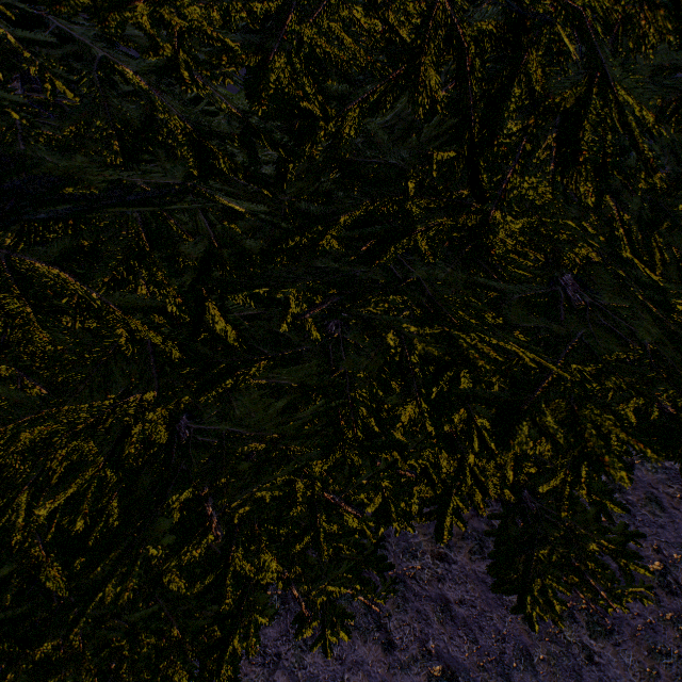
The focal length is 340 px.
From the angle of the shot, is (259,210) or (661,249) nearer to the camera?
(259,210)

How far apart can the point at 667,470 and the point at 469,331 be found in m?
5.22

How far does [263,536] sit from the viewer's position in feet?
3.71

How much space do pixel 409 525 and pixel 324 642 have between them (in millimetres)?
1159

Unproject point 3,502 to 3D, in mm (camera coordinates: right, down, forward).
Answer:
(-1319, 632, 1334)

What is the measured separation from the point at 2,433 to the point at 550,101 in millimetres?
2484

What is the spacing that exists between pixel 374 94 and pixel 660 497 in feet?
17.2

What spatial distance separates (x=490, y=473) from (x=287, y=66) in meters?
3.25

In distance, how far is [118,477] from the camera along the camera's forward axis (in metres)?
1.27

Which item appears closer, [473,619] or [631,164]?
[631,164]

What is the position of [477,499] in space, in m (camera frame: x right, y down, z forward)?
(1.35, 1.56, 3.37)

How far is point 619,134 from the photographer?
1.77 m

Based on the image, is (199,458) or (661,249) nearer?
(199,458)

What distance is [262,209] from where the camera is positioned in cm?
153

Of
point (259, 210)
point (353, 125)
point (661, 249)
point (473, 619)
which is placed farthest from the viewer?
point (473, 619)

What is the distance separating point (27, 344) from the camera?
1469 mm

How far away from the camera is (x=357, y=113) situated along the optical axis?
1615mm

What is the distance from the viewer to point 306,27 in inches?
46.7

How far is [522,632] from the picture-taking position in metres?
3.23

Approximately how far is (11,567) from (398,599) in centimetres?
323

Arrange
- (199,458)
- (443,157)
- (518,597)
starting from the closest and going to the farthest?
(199,458) → (443,157) → (518,597)

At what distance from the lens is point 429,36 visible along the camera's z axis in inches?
52.2

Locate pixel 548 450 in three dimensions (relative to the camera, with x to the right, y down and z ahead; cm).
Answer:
(173, 91, 285)
